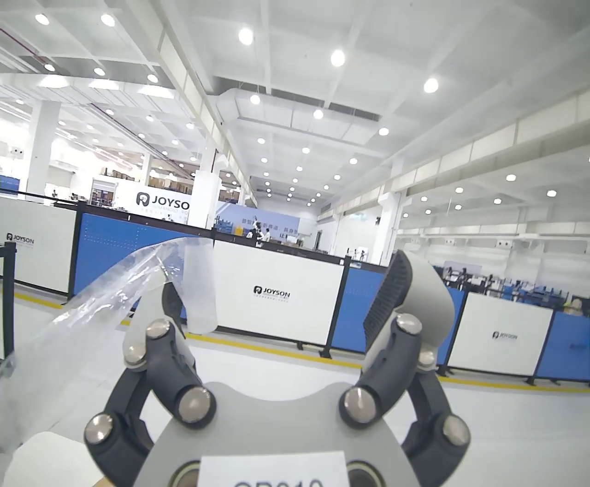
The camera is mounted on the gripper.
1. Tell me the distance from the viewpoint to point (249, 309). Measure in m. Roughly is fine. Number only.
2.44
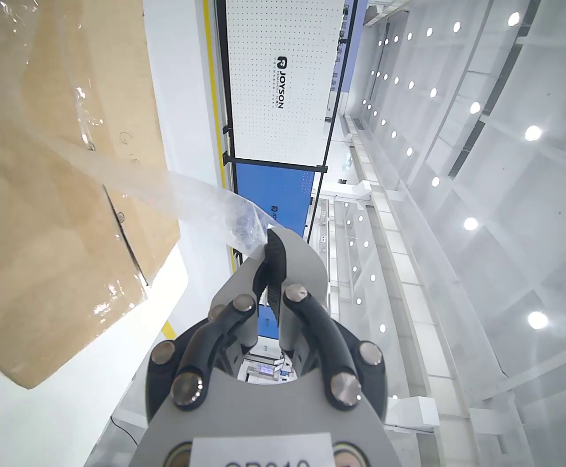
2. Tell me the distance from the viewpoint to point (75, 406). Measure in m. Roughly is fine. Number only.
0.37
